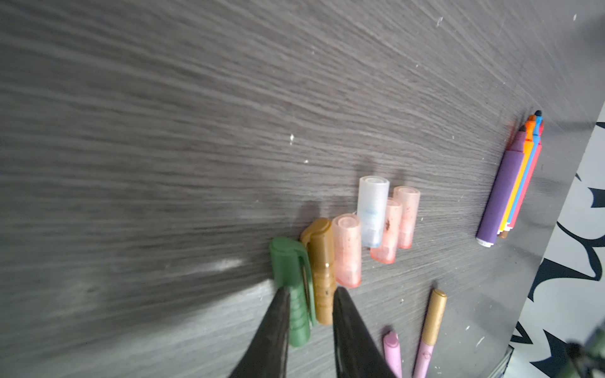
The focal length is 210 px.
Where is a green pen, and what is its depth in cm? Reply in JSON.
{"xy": [290, 264], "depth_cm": 9.4}
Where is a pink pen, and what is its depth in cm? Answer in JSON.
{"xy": [391, 340], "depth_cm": 17.4}
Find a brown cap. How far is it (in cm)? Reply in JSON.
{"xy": [438, 300], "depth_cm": 20.3}
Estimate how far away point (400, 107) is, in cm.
12.3
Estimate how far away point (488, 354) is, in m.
0.44
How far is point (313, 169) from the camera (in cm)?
10.2
